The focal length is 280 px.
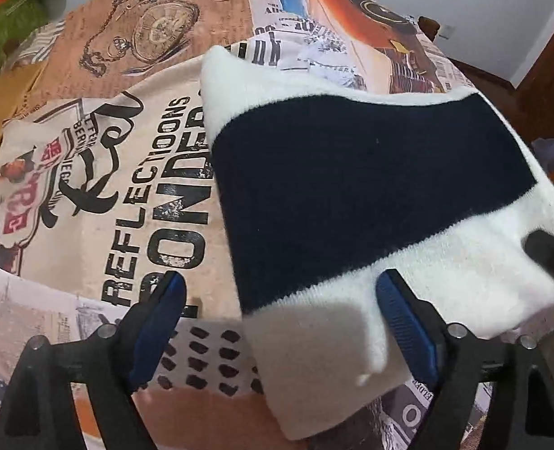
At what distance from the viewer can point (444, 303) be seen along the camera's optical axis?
4.50 inches

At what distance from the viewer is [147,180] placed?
0.197 m

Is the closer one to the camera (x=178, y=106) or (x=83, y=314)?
(x=83, y=314)

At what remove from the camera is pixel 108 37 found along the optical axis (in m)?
0.335

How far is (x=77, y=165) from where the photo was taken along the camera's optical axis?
0.222 metres

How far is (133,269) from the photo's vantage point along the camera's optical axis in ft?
0.548

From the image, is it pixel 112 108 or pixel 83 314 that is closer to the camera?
pixel 83 314

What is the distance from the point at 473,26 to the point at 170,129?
1912mm

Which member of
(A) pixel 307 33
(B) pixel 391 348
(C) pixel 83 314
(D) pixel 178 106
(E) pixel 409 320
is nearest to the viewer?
(E) pixel 409 320

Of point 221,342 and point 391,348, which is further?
point 221,342

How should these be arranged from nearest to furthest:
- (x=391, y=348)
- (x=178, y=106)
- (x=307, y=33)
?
(x=391, y=348)
(x=178, y=106)
(x=307, y=33)

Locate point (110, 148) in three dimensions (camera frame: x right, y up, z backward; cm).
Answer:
(-16.4, 7.1, -22.8)

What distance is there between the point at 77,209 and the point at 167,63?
259 millimetres

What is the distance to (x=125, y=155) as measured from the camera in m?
0.218

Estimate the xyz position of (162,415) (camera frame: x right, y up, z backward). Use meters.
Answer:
(-0.064, -0.110, -0.120)

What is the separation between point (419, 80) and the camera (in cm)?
26.3

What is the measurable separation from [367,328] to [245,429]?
0.296 feet

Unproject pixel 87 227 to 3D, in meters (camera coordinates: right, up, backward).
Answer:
(-0.146, -0.005, -0.178)

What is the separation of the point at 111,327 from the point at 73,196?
7.23 inches

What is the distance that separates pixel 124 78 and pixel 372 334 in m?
0.440

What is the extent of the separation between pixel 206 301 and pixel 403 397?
0.449 feet

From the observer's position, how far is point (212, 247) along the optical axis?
17.9 centimetres

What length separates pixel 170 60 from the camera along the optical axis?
0.326 metres
